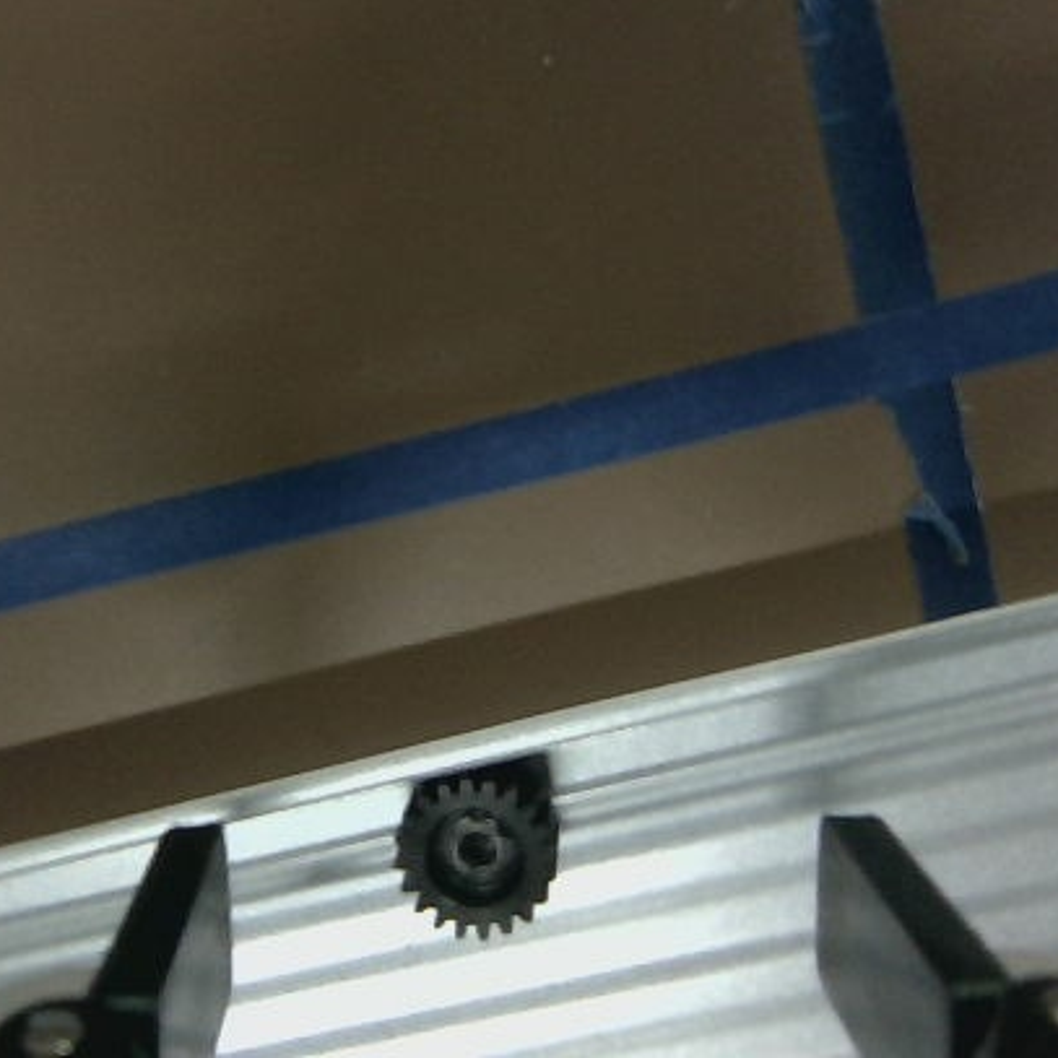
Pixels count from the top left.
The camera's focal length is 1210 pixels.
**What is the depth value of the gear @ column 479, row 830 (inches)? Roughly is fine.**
6

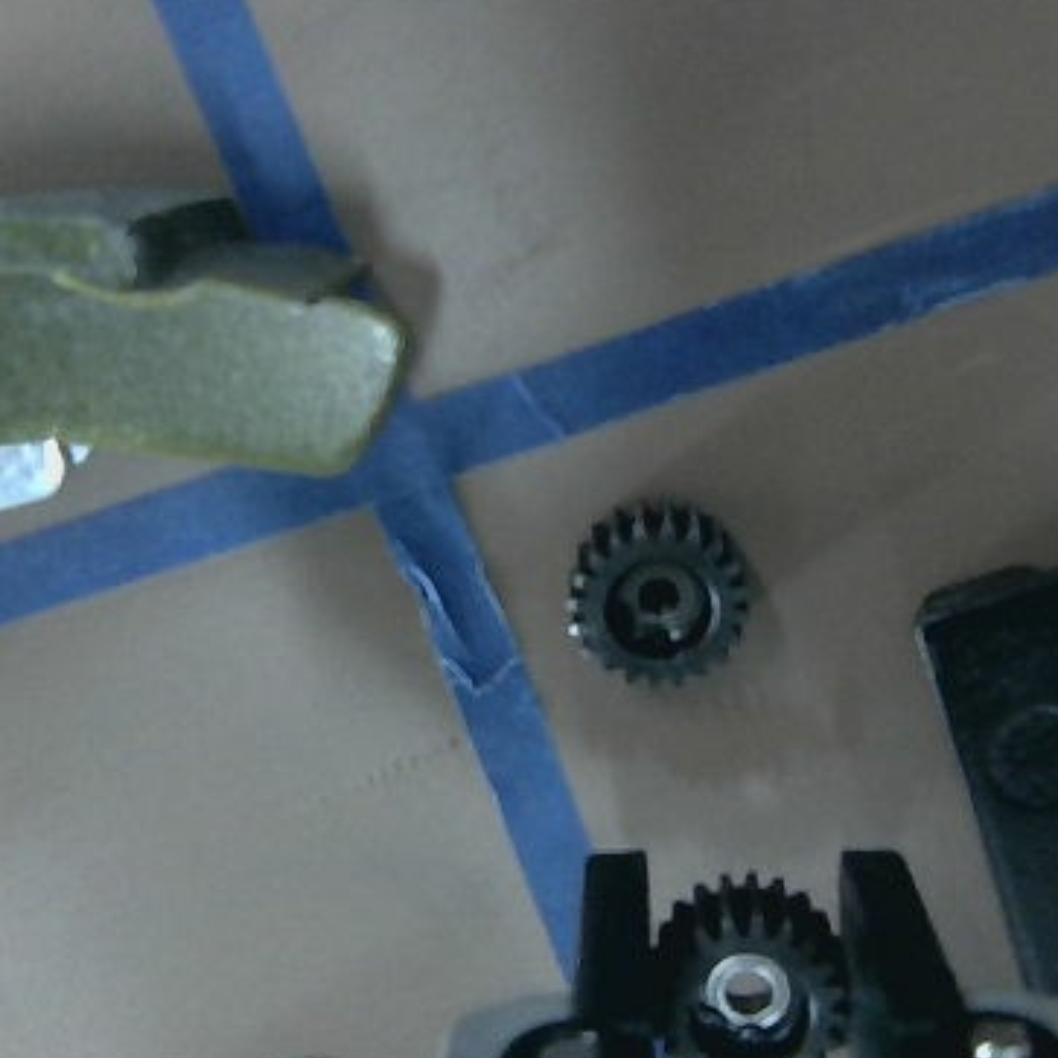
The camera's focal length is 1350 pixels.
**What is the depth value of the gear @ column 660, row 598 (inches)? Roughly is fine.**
7

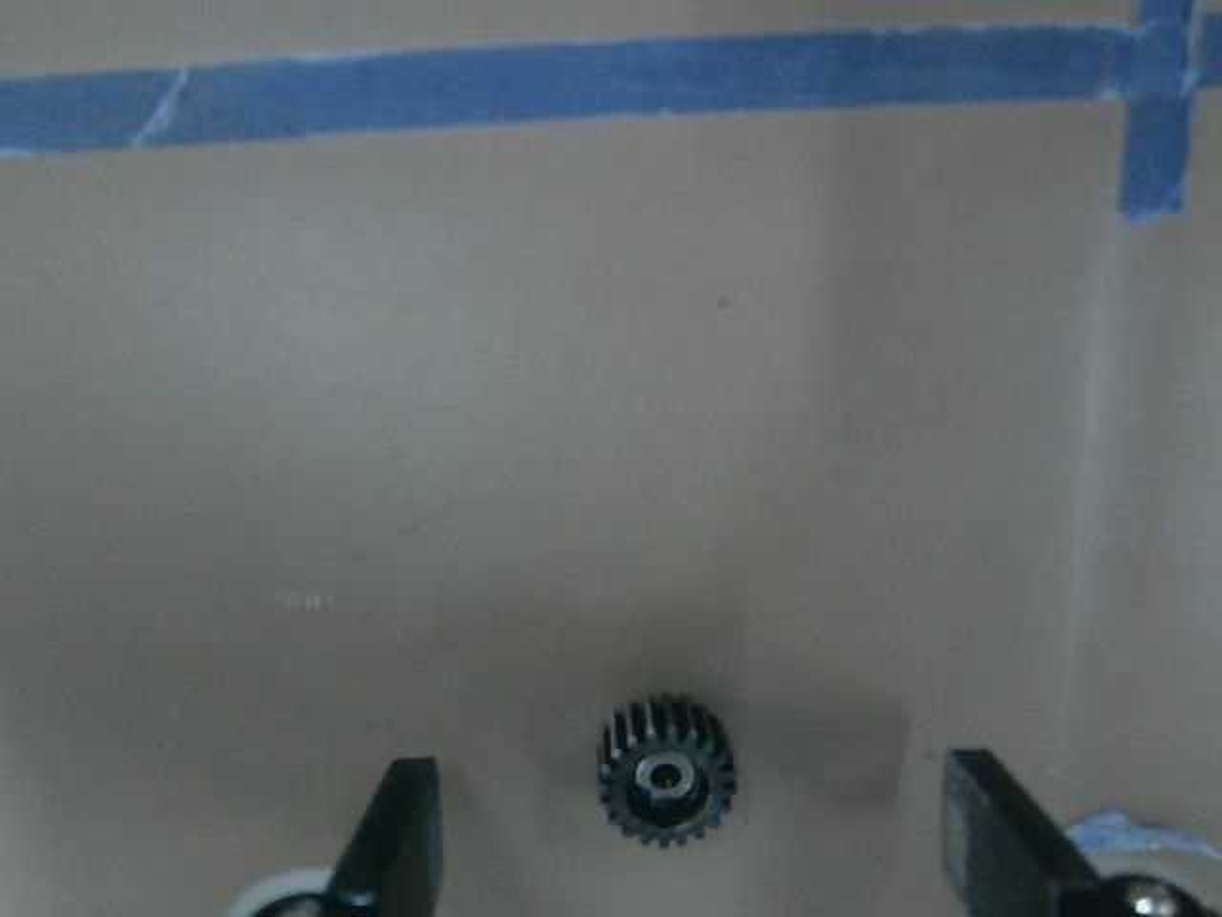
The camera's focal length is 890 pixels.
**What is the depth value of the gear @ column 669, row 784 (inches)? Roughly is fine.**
6

